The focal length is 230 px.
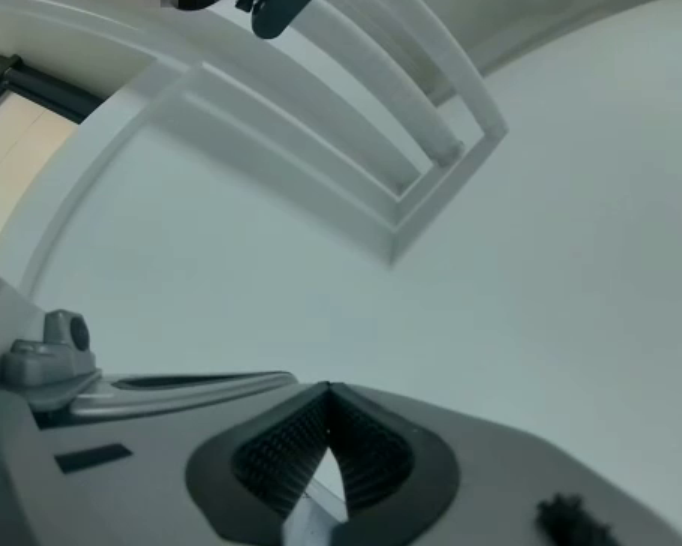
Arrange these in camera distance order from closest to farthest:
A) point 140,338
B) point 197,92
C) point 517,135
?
point 140,338 → point 197,92 → point 517,135

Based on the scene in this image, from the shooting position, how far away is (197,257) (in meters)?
0.45

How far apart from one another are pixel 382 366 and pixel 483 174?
72.9 cm

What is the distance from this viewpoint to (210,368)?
0.42m

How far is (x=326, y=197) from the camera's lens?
75.0 centimetres

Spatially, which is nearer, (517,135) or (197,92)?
(197,92)

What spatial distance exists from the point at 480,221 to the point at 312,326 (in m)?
0.59

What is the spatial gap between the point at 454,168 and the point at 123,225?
1.05 meters

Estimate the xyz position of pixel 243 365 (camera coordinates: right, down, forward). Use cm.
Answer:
(-21.7, 20.7, 46.2)

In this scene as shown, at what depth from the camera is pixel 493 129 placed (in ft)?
2.14

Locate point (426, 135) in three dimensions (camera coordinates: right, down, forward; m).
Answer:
(0.330, -0.523, 0.762)

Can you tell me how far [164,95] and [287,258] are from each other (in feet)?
1.93

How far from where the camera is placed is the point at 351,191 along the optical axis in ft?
2.75

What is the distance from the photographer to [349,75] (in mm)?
636

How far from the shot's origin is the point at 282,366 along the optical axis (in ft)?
1.69

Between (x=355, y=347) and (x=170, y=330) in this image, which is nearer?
(x=170, y=330)

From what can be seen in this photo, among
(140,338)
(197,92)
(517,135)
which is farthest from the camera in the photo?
(517,135)

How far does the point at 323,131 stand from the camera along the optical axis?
31.87 inches

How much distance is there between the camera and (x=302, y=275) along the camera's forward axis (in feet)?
2.02

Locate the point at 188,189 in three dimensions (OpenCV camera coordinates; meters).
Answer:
(-0.369, -0.202, 0.466)

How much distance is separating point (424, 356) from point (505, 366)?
220mm

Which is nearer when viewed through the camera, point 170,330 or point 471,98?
point 170,330

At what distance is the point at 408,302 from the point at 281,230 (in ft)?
1.51
